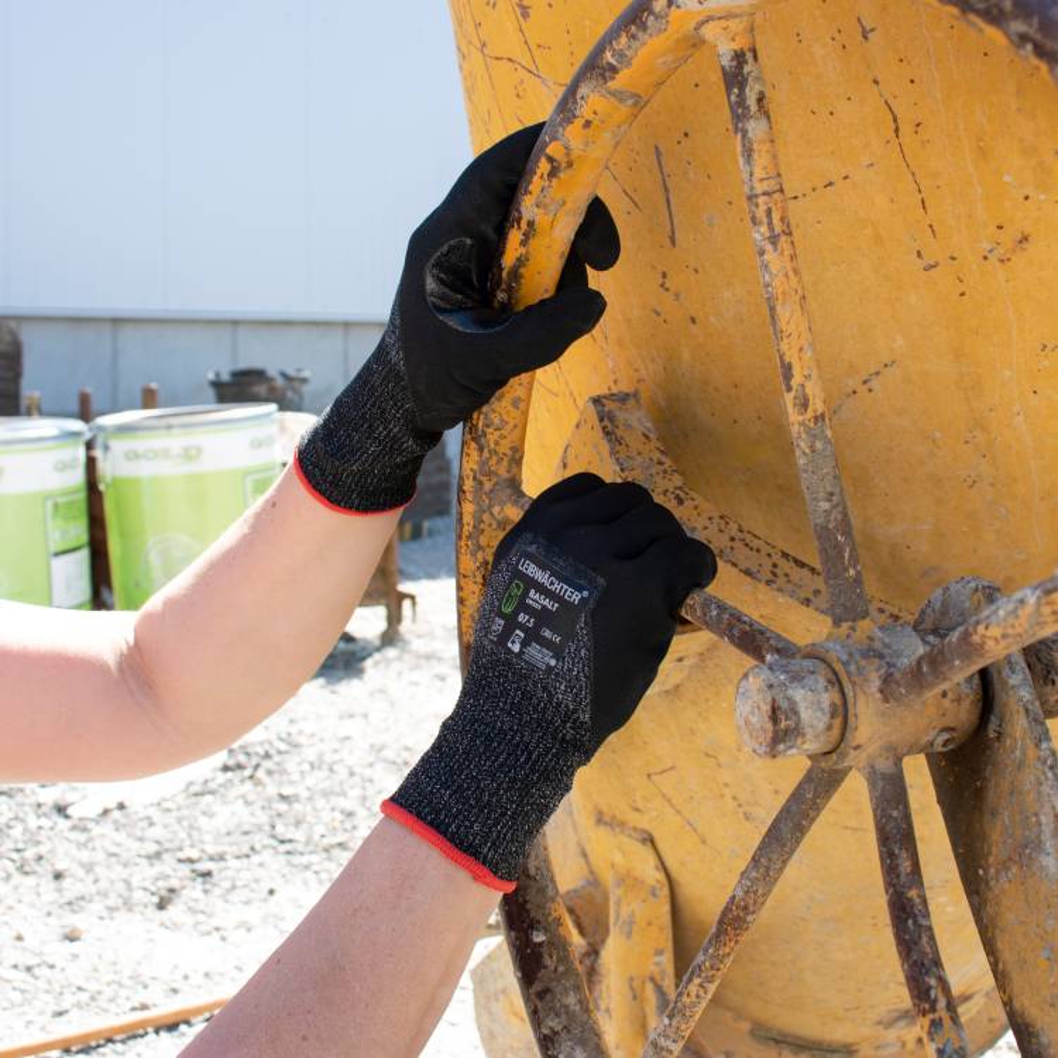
- the red glove cuff at 446,848 ↔ the large metal bolt at 790,708 distance (meters): 0.192
- real length of the red glove cuff at 446,848 (meters): 0.077
- the metal rod at 792,323 max extent (meters): 0.287
- the green paint bucket at 178,485 width, estimated (meters): 0.260
- gripper opening for the large metal bolt at 790,708 (meters): 0.049
- the black work glove at 552,669_width (meters): 0.087
